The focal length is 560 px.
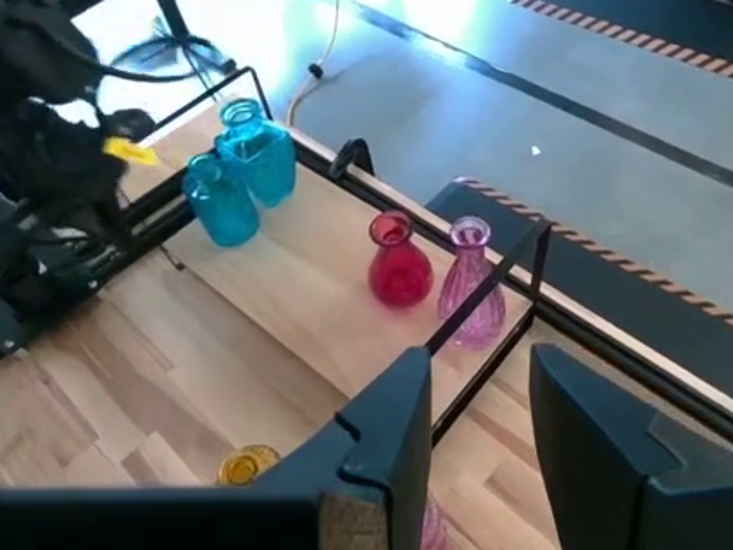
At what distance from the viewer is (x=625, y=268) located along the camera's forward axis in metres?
1.606

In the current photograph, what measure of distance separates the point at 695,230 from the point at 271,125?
4.986 feet

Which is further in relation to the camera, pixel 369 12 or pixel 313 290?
pixel 369 12

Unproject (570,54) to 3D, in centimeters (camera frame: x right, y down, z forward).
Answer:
(86.0, -93.2, 227.0)

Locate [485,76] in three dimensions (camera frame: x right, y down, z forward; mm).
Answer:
(497, -822, 2274)

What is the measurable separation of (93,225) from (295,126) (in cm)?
182.7

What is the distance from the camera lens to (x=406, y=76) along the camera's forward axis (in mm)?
2349

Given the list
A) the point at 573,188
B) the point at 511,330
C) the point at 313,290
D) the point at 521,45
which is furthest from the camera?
the point at 521,45

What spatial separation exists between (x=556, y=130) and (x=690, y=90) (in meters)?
0.571

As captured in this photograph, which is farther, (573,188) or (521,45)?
(521,45)

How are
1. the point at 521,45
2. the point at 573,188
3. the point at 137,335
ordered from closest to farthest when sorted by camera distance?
the point at 137,335 → the point at 573,188 → the point at 521,45

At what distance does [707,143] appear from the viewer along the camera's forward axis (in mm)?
1859

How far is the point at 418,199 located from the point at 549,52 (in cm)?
98.1

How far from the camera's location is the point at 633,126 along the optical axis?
197.0cm

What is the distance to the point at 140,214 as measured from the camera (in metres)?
0.788

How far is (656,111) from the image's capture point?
1.998 m

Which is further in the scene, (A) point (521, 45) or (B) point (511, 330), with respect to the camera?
(A) point (521, 45)

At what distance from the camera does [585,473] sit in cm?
7.4

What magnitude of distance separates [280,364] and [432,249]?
0.699 feet

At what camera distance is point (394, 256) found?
1.813 feet

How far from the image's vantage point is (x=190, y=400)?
0.627 metres

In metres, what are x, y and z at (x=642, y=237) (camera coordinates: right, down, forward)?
(0.872, -0.120, 1.679)
